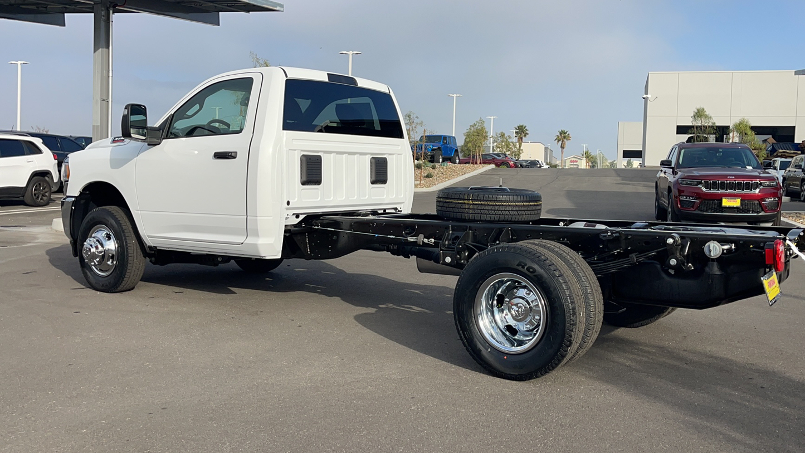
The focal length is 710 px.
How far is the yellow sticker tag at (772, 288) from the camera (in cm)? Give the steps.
Endpoints: (767, 272), (775, 302)
Actual size ≈ 18.2 cm
Size in the image = √((775 − 767)² + (302 − 272)²) = 31 px
Distance from the camera = focal length × actual size ÷ size in the image = 710 × 18.2 ÷ 31 = 416.8 cm
